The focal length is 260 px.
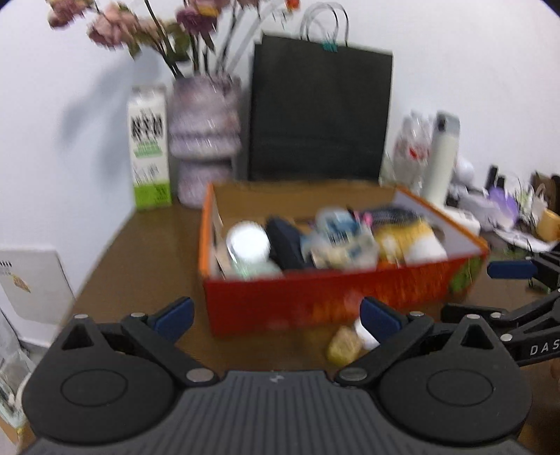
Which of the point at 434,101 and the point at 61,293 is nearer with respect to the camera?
the point at 434,101

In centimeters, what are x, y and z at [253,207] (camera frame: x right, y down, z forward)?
(-3.7, -4.2, 40.1)

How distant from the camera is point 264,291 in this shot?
0.191 m

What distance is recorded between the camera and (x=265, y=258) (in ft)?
0.807

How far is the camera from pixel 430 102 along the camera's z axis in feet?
1.753

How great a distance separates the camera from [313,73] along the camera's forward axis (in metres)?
0.394

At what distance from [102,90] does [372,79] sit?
561 millimetres

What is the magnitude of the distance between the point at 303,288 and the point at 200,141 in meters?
0.316

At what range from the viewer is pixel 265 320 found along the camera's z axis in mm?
209

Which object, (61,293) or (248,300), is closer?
(248,300)

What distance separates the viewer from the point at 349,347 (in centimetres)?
19.9

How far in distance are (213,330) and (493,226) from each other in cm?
65.6

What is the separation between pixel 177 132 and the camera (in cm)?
39.5

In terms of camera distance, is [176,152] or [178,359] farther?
[176,152]

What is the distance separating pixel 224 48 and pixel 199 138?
158 millimetres

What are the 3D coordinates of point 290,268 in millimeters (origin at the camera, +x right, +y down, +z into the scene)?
(12, 31, 237)

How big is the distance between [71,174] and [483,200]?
99.5 centimetres

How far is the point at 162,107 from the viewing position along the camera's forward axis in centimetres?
38.8

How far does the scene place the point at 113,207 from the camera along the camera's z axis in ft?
1.786

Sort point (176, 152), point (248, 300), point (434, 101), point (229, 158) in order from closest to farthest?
1. point (248, 300)
2. point (176, 152)
3. point (229, 158)
4. point (434, 101)

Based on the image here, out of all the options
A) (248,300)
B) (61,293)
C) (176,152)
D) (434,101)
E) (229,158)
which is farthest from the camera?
(61,293)

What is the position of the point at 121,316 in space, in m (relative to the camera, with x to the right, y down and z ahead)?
(-0.157, 0.084, 0.222)

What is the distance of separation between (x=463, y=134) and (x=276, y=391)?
33.05 inches
